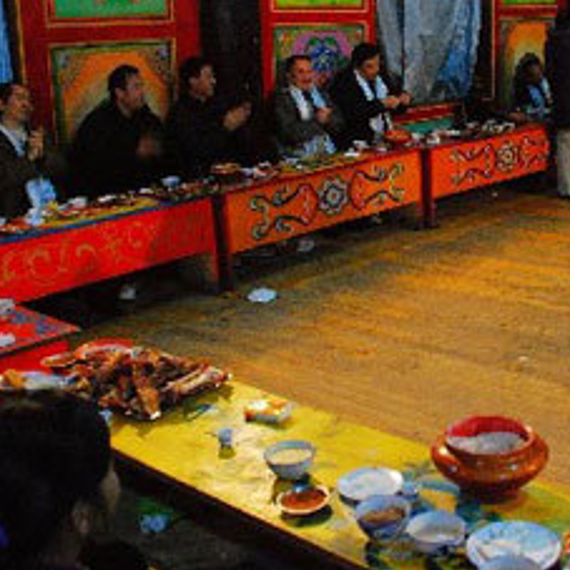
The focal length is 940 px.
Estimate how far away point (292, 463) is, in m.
2.67
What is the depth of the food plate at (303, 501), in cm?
252.5
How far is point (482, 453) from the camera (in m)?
2.48
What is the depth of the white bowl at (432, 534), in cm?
230.5
